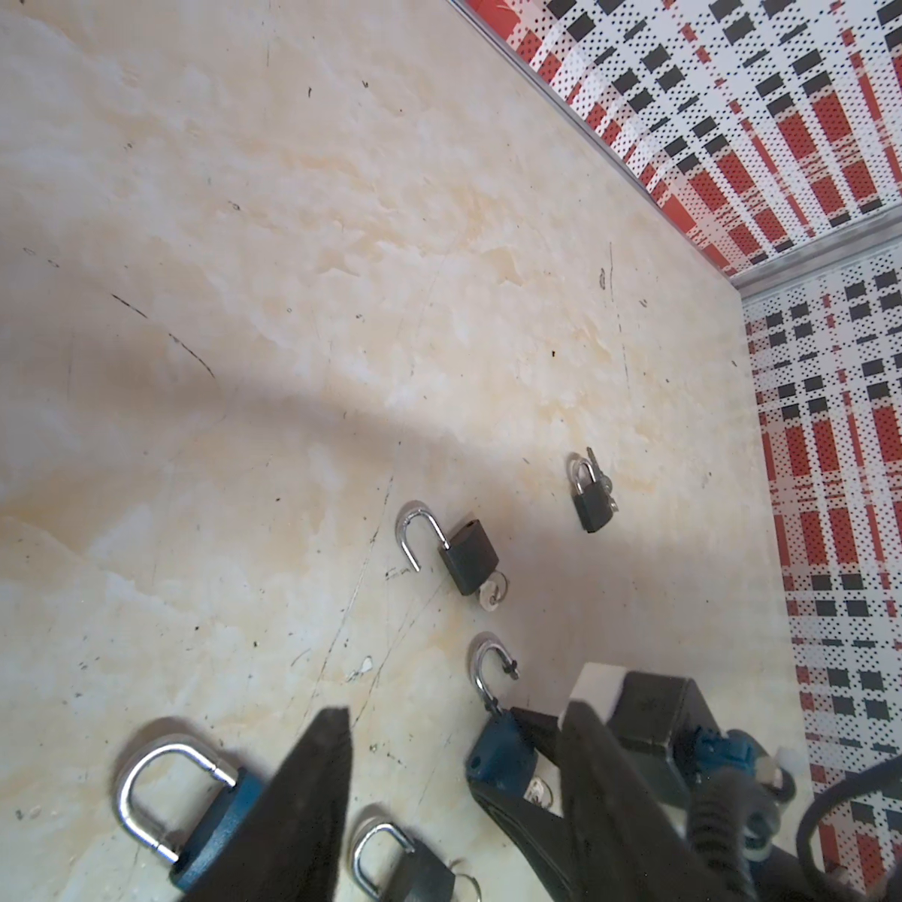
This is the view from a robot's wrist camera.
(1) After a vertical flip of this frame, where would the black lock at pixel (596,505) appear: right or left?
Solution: Right
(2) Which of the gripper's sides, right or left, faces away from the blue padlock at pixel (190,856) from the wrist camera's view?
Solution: Right
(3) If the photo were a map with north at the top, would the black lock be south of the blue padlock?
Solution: No
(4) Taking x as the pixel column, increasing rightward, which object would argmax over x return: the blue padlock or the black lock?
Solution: The black lock
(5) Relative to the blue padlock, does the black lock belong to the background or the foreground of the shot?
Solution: The background
